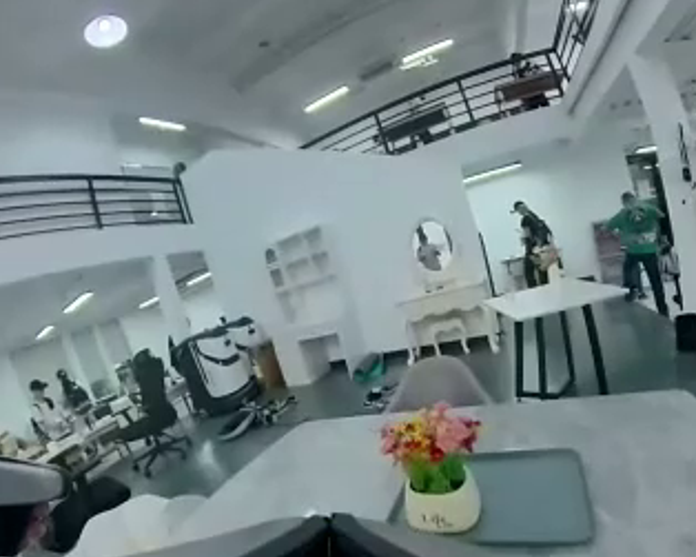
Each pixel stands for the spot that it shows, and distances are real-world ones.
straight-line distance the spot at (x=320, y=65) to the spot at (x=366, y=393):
6.80 m.
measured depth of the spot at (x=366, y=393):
3.22 m.
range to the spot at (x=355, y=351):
4.03 m.
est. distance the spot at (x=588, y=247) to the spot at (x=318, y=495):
6.05 m.
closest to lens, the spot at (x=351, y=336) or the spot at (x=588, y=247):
The spot at (x=351, y=336).
